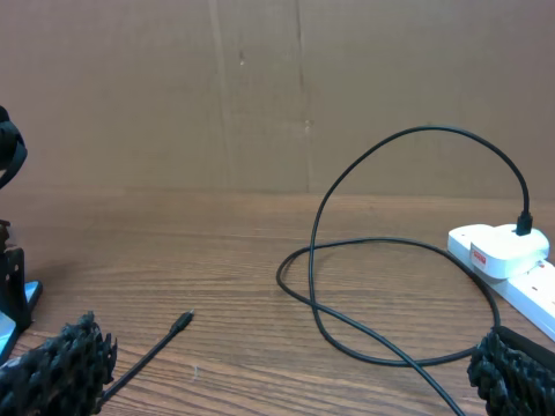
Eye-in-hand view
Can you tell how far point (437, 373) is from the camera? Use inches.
about 11.6 inches
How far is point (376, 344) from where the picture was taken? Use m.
about 0.330 meters
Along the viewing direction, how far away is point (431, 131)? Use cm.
about 55.6 centimeters
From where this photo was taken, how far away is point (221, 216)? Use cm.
about 60.9 centimeters
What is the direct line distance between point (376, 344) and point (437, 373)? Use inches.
about 2.2 inches
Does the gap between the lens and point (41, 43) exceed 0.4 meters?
yep
